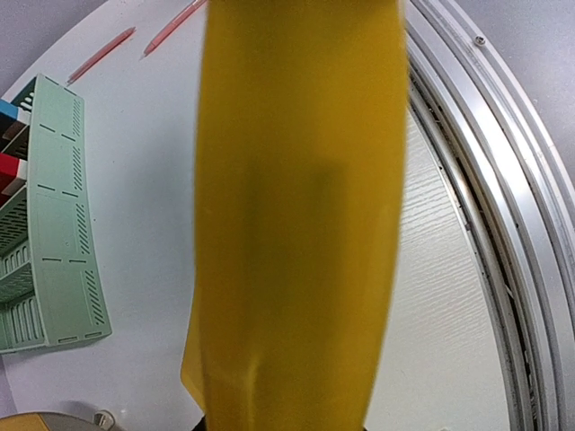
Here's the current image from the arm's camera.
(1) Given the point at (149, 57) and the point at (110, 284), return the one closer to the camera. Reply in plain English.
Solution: The nearer one is the point at (110, 284).
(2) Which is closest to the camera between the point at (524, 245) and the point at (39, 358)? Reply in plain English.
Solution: Closer: the point at (524, 245)
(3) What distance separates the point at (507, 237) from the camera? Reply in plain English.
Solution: Depth: 0.200 m.
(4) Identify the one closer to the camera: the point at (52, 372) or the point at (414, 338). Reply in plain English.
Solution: Looks like the point at (414, 338).
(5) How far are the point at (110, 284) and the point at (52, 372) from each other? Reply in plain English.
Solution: roughly 0.196 m
